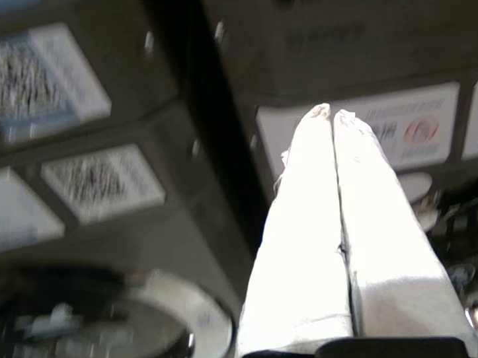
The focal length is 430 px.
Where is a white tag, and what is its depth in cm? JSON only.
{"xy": [104, 182], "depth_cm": 44.7}
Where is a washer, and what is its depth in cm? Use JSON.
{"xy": [61, 263], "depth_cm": 53.9}
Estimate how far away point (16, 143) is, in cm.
39.0
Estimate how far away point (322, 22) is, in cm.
33.7
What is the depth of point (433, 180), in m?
0.498
